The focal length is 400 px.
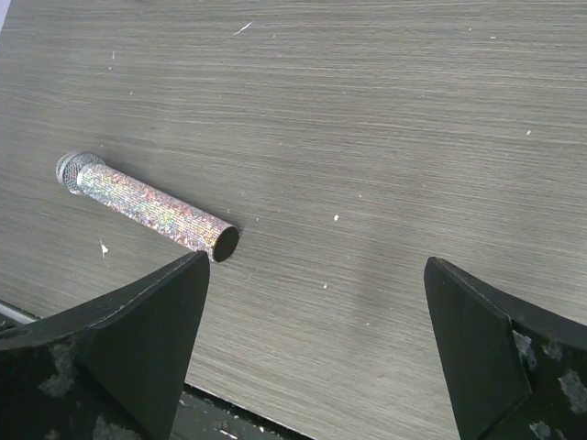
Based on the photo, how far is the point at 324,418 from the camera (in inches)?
13.17

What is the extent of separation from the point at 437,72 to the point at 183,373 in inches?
12.70

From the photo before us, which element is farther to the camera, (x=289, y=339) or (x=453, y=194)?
(x=289, y=339)

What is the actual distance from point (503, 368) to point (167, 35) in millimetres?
508

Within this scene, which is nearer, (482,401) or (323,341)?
(482,401)

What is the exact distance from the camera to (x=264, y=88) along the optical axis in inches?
16.22

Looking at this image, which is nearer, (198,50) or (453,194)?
(453,194)

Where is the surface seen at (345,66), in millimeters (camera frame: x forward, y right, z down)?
(379, 50, -148)

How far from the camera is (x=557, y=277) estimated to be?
28.1 centimetres

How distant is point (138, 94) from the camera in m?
0.481

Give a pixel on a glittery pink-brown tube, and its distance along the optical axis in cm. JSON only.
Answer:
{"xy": [149, 208], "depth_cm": 39.5}

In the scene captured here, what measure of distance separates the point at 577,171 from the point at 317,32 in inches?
10.60

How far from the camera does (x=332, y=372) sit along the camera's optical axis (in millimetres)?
338

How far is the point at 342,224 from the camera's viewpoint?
35.5 cm

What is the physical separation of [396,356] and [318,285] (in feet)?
0.292

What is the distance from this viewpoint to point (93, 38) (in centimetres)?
53.1

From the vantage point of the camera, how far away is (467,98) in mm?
328

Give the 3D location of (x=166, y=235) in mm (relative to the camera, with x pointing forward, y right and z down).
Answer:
(390, -121, 15)
